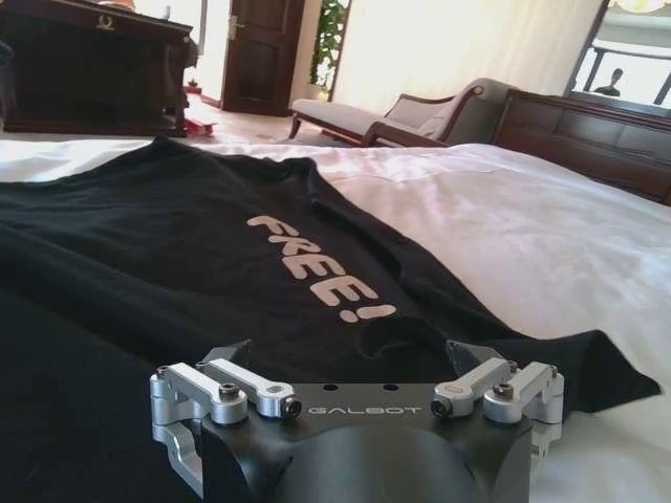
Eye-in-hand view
(1) How distant is pixel (345, 290) from pixel (27, 43)?
[A] 3.119 metres
[B] 8.865 metres
[C] 5.258 metres
[D] 1.850 metres
Solution: A
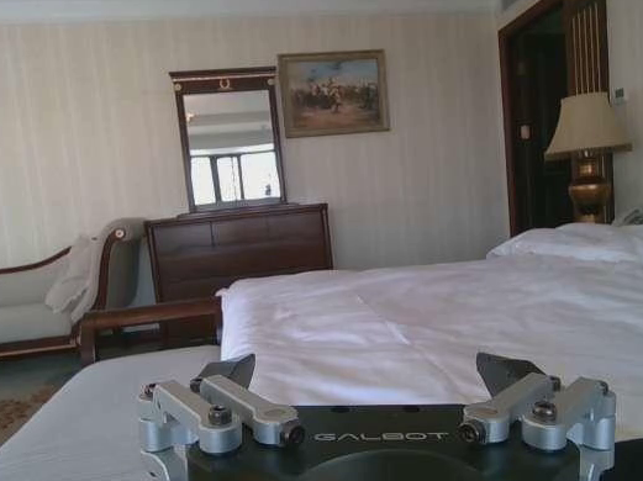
(2) How distant is pixel (632, 215) from pixel (584, 117)?
[A] 0.561 metres
[B] 0.287 metres
Solution: A
